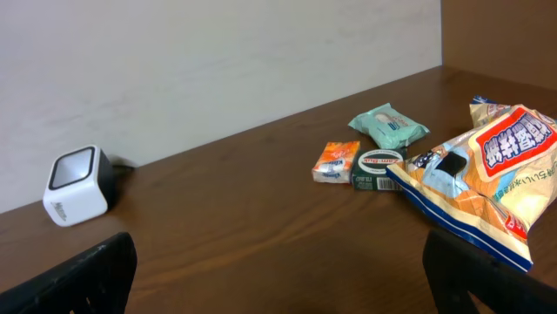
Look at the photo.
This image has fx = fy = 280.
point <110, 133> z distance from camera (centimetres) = 56.4
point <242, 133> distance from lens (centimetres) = 62.5
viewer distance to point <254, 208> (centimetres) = 39.4
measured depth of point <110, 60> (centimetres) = 51.2
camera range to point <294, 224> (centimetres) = 34.7
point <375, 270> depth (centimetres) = 26.7
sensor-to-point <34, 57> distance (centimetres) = 48.3
